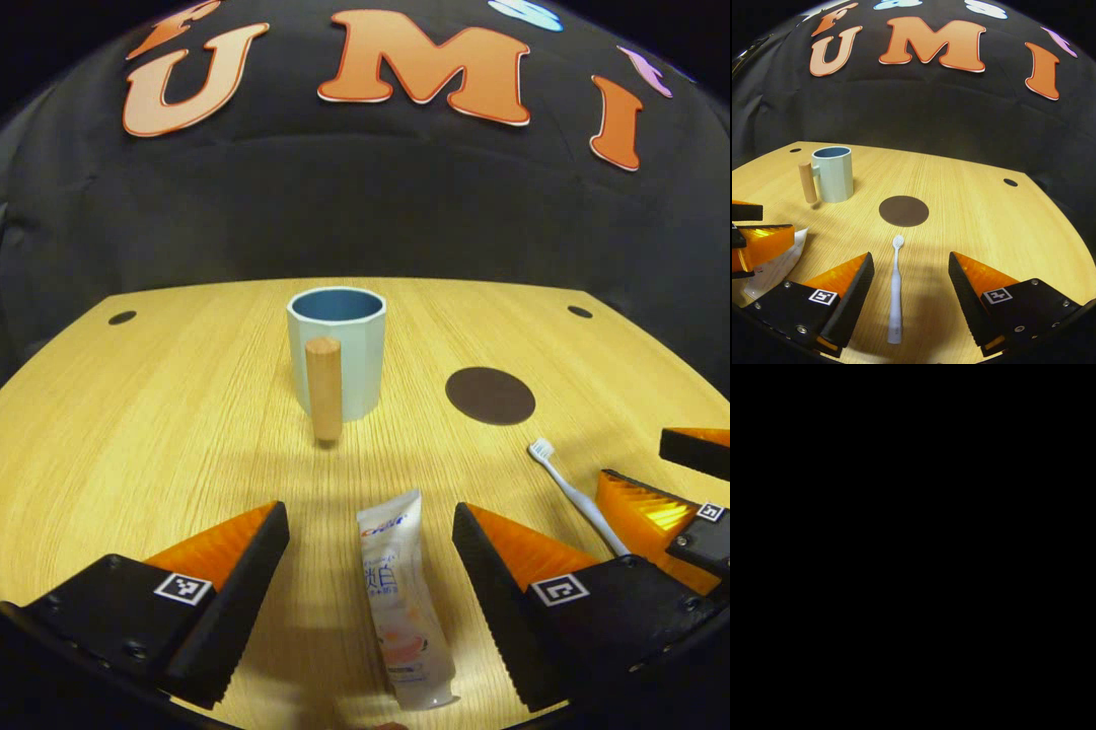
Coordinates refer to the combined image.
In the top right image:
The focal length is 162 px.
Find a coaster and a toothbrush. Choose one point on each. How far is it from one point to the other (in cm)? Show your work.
Coaster: at (903, 211), depth ≈ 26.0 cm
Toothbrush: at (896, 288), depth ≈ 13.7 cm
Gap in the image plane ≈ 7.5 cm
Depth gap = 26.0 − 13.7 = 12.3 cm
Straight-line distance = √(gap in the image plane² + depth gap²) = √(7.5² + 12.3²) = 14.4 cm
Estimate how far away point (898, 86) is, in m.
0.432
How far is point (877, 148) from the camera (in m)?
0.554
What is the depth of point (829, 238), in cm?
19.1
